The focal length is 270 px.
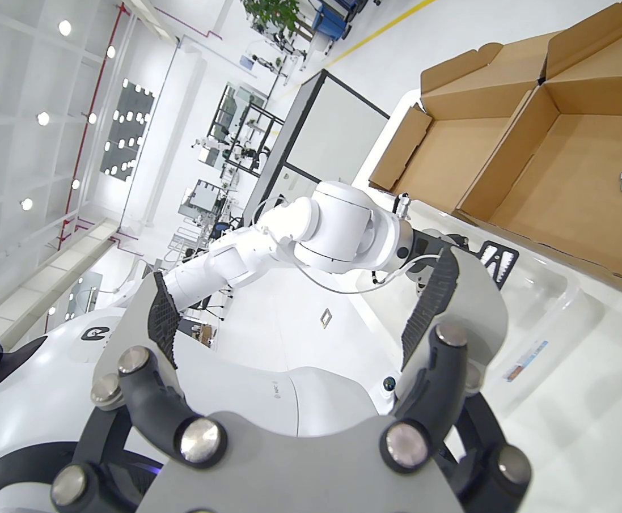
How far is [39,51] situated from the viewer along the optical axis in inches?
136.99

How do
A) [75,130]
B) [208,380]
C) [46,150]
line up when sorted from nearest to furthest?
[208,380]
[46,150]
[75,130]

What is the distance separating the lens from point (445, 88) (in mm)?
607

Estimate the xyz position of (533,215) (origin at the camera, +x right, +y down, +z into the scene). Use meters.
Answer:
(0.322, -0.058, 0.386)

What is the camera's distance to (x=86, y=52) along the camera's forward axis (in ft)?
13.935

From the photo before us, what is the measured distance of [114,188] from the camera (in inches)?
217.69

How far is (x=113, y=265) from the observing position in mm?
5579

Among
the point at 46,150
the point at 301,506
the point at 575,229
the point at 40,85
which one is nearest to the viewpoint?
the point at 301,506

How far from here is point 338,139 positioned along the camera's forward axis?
1.054 meters

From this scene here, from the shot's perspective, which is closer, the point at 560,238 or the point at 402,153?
the point at 560,238

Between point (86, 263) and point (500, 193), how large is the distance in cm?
671.2

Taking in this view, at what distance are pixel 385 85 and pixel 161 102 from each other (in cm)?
447.3

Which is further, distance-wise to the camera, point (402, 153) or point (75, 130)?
point (75, 130)

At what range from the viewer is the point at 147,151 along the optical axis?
17.294 feet

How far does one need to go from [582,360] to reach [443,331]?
0.347 m

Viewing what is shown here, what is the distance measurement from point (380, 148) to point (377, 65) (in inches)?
112.50

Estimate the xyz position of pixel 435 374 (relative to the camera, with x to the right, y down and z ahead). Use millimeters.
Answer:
(30, 30, 66)

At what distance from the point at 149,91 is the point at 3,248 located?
3705 millimetres

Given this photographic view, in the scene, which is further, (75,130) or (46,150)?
(75,130)

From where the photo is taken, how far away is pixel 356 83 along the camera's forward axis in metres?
3.341

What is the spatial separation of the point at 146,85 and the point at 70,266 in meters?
3.718

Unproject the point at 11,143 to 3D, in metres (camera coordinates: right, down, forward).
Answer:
(-4.397, -1.665, 3.613)

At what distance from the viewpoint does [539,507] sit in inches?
10.25
